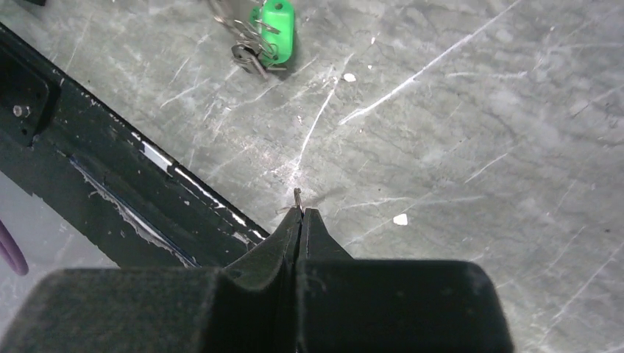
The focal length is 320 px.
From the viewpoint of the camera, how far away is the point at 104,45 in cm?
27.4

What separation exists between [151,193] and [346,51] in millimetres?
203

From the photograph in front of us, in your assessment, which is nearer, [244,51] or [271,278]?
[271,278]

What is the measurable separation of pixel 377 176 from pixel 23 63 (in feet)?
1.099

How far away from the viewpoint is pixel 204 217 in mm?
268

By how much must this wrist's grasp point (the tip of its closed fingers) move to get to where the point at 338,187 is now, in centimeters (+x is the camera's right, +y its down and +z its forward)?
(2.1, -0.9, 8.6)

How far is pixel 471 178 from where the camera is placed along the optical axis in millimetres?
210

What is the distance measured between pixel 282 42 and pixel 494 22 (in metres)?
0.136

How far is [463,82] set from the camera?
204 mm

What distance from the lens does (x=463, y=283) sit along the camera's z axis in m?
0.032

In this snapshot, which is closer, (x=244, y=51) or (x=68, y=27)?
(x=244, y=51)

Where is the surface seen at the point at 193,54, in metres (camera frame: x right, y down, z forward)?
(-0.099, -0.096, 0.253)

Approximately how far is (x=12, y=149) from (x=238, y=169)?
9.66 inches

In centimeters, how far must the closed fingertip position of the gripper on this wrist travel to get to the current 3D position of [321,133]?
9.8

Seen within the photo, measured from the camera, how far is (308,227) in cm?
11.3

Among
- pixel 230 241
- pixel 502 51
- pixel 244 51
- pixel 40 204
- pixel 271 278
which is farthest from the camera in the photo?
pixel 40 204

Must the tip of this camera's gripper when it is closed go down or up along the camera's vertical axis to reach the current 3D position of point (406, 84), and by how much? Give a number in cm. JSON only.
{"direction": "up", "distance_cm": 7.9}

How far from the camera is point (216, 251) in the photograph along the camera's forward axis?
26.9 centimetres

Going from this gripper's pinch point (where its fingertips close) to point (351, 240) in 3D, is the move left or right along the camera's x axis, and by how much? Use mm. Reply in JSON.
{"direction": "right", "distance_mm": 31}

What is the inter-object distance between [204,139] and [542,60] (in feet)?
0.794

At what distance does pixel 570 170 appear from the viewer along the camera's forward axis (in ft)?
0.638

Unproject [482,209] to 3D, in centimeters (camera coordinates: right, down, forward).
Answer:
(10.9, 2.3, 21.1)

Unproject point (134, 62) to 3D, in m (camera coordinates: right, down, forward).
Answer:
(-0.156, -0.096, 0.268)

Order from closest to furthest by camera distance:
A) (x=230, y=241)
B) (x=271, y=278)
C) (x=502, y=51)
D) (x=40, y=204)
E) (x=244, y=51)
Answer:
(x=271, y=278)
(x=502, y=51)
(x=244, y=51)
(x=230, y=241)
(x=40, y=204)

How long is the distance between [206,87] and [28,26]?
19.7 centimetres

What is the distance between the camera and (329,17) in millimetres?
221

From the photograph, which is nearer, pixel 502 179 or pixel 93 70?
pixel 502 179
